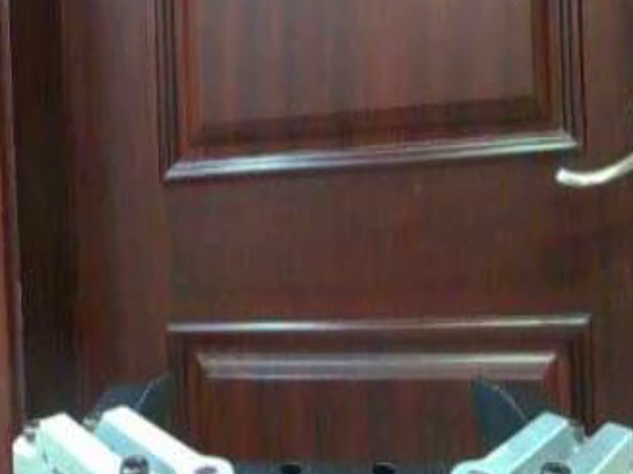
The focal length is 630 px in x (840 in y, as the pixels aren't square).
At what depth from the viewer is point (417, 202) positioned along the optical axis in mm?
665

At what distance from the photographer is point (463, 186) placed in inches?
25.81

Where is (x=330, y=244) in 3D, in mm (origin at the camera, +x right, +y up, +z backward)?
(15, -5, -685)

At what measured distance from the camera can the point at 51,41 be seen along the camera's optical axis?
27.46 inches

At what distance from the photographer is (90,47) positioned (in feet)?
2.361

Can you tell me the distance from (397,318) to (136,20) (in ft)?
1.278

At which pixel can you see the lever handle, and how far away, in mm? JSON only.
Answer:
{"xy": [622, 169], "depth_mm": 581}

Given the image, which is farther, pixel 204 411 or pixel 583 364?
pixel 204 411

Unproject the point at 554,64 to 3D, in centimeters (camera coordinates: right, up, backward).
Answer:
(24.0, 13.2, -63.4)

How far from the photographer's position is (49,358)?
0.688 meters

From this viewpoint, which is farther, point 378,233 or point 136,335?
point 136,335

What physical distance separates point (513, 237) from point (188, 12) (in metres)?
0.399

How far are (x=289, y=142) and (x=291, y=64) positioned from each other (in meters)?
0.064

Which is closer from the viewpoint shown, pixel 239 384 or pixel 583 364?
pixel 583 364

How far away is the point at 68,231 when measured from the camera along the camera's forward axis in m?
0.719

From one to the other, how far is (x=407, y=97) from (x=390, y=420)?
0.259m

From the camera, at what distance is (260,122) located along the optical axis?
691mm

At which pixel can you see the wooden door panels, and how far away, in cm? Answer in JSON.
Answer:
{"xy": [370, 59], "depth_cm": 66.6}

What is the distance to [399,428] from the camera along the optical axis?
2.241 ft
